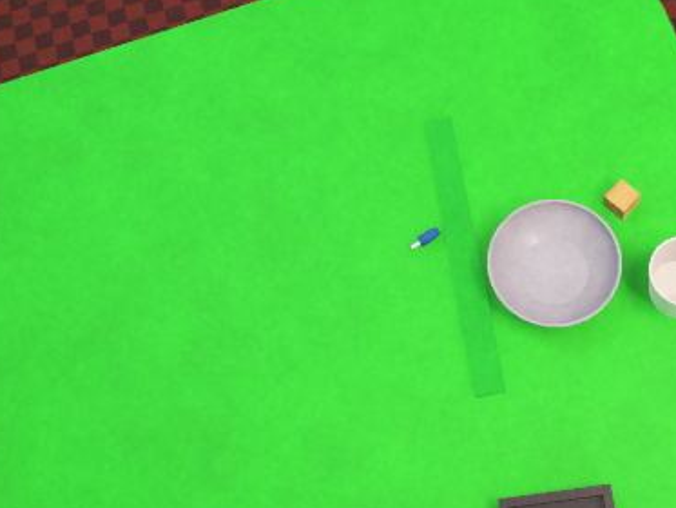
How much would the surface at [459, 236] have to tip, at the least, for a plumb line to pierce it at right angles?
roughly 0 deg
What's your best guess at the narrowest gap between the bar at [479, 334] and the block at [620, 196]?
roughly 127 mm
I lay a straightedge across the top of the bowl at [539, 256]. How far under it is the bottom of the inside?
roughly 29 mm
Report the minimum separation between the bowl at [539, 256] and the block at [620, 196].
roughly 22 mm
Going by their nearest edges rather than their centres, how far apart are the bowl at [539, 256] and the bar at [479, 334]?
roughly 18 mm
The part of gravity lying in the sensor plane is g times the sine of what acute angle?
roughly 22 deg
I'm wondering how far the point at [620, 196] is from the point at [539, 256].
roughly 96 mm
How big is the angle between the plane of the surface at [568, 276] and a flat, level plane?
roughly 0 deg
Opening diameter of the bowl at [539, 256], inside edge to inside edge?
roughly 118 mm
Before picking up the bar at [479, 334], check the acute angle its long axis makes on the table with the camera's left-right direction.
roughly 82 deg
